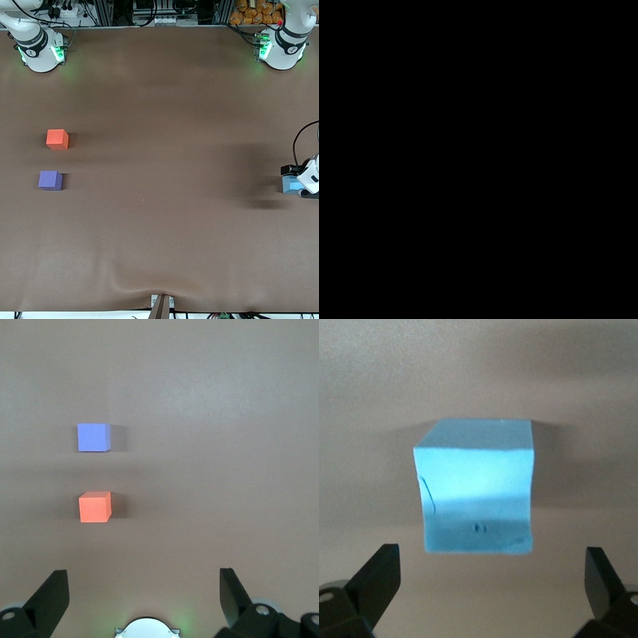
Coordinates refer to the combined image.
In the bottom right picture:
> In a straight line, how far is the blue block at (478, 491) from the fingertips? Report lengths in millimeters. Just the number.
46
